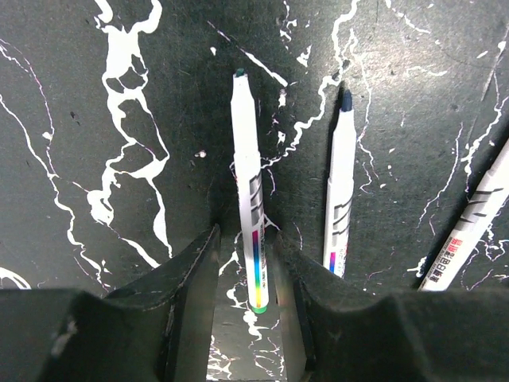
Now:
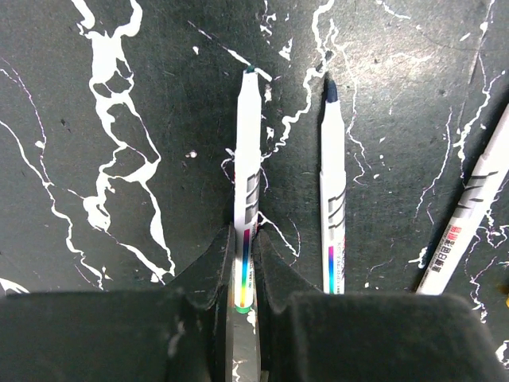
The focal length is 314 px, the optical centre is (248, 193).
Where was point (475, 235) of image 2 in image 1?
[474, 248]
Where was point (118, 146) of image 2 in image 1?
[127, 142]
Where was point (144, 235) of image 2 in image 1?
[146, 231]
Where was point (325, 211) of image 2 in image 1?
[331, 217]
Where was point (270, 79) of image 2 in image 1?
[285, 85]
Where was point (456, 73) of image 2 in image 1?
[470, 89]
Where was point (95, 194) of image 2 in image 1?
[100, 188]
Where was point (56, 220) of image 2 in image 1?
[58, 211]
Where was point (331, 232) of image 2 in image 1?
[334, 238]
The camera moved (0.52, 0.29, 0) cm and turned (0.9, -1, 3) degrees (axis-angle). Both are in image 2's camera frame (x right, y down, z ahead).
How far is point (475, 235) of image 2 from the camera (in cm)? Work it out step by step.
In image 1: (474, 248)
Lens distortion: small
Without the rotation = (474, 248) rotated by (-0.9, 1, -3) degrees = (486, 242)
Disparity in x = 486 - 475 = 11 px
Pixels from centre = 486 - 248 = 238 px
Depth = (focal length * move right - pixels from centre * move ahead) / disparity = (314 * 0.52 - 238 * 0) / 11 = (163.28 - 0) / 11 = 163.28 / 11 = 14.8 cm
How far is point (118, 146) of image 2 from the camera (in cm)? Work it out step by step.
In image 1: (127, 142)
Lens distortion: small
Without the rotation = (127, 142) rotated by (-0.9, 1, -3) degrees = (131, 154)
Disparity in x = 131 - 118 = 13 px
Pixels from centre = 131 - 248 = -117 px
Depth = (focal length * move right - pixels from centre * move ahead) / disparity = (314 * 0.52 - (-117) * 0) / 13 = (163.28 - 0) / 13 = 163.28 / 13 = 12.6 cm
